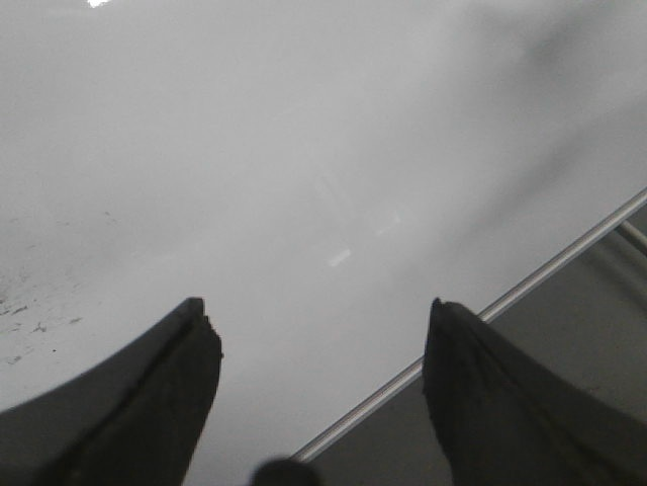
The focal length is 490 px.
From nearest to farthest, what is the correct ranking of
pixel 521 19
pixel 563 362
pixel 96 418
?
pixel 96 418
pixel 521 19
pixel 563 362

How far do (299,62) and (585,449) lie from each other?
291 mm

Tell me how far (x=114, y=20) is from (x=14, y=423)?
252mm

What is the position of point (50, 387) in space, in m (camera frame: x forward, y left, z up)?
(0.319, 0.175, -0.106)

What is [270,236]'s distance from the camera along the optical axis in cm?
35.2

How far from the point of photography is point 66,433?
0.211ft

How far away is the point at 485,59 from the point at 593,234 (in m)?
0.229

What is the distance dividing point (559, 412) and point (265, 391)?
1.141 feet

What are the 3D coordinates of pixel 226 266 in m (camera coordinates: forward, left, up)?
(0.346, 0.068, -0.032)

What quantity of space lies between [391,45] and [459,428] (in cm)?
29.1

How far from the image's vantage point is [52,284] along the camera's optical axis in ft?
0.980

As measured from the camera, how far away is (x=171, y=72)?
288 millimetres

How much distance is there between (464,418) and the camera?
96mm

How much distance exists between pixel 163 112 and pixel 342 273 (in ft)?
0.586

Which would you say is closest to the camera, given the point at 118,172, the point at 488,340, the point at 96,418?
the point at 96,418

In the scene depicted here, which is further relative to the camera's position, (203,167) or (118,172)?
(203,167)

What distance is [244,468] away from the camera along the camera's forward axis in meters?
0.410

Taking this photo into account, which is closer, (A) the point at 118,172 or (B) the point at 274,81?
(A) the point at 118,172

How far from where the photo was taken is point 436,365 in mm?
112

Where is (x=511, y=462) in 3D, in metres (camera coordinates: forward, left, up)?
(0.078, -0.029, -0.038)

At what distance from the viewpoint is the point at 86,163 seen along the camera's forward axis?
285 mm

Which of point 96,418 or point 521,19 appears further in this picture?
point 521,19

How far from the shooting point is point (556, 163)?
44.0 centimetres
